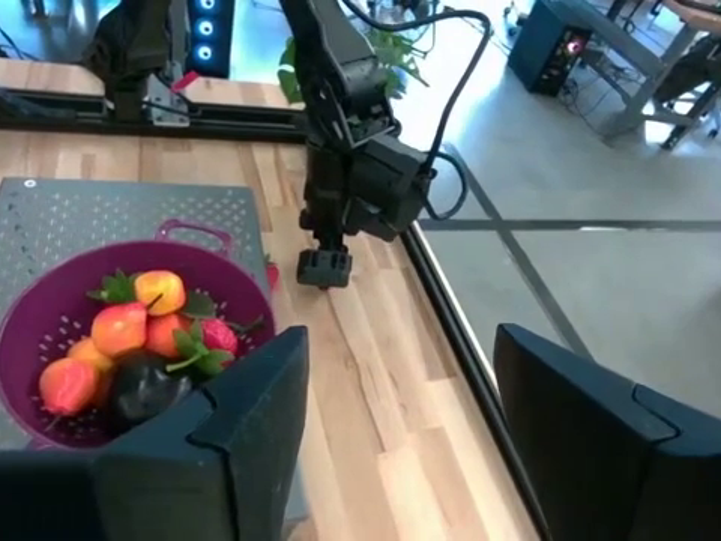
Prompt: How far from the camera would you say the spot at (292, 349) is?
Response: It's about 9 centimeters away.

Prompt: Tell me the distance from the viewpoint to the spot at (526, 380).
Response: About 9 centimeters.

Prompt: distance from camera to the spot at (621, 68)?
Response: Somewhere near 341 centimeters.

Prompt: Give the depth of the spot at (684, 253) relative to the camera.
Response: Close to 264 centimeters.

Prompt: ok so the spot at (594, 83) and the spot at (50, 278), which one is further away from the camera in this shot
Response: The spot at (594, 83) is further.

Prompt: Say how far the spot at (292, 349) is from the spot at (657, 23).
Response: About 399 centimeters apart.

